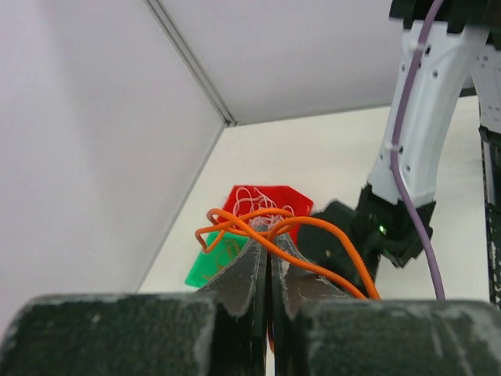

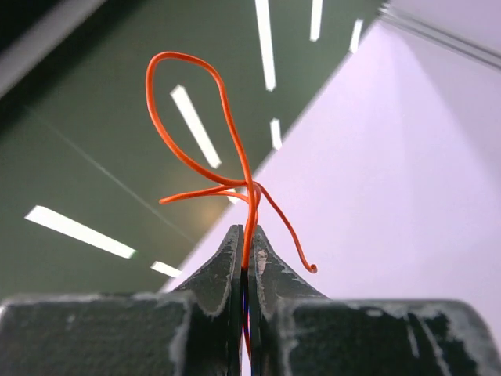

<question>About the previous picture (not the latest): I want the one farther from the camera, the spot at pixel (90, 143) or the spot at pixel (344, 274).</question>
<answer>spot at pixel (90, 143)</answer>
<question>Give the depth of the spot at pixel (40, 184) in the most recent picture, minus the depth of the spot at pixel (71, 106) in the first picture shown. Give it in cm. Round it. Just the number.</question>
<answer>51</answer>
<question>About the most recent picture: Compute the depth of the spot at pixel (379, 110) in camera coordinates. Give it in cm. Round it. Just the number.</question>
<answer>88</answer>
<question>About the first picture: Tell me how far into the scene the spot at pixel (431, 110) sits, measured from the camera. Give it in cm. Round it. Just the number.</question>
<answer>31</answer>
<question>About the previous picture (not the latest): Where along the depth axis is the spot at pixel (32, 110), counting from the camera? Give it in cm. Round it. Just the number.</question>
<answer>66</answer>
